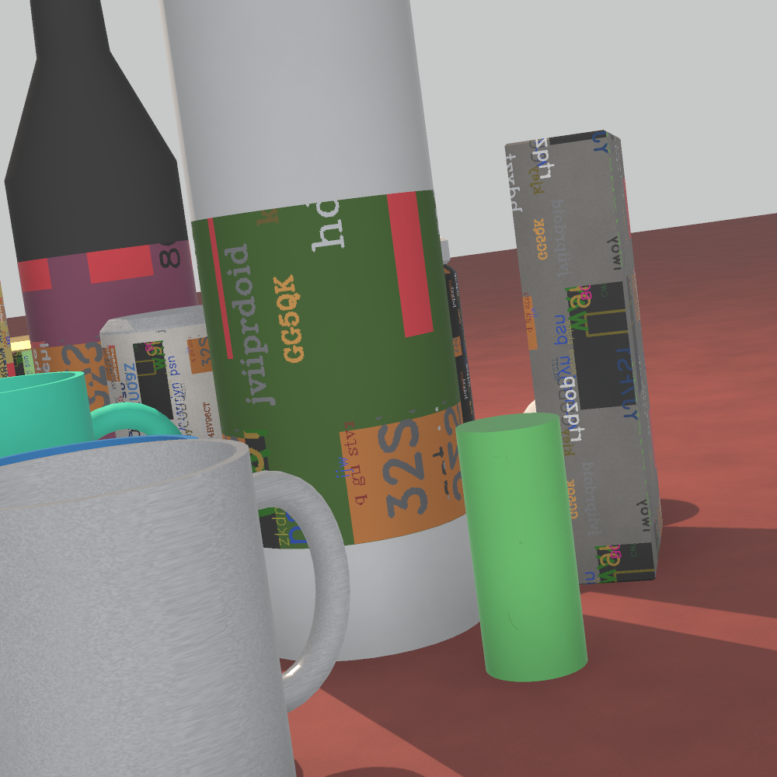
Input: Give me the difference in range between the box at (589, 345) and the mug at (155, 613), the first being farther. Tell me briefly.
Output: Roughly 8.2 inches farther from the camera.
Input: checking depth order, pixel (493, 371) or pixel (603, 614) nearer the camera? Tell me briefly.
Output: Pixel (603, 614), it seems.
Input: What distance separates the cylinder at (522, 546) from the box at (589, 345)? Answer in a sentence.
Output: They're about 4.6 inches apart.
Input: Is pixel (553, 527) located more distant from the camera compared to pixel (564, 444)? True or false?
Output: False.
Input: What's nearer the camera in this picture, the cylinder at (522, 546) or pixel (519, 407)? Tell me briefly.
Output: Looks like the cylinder at (522, 546).
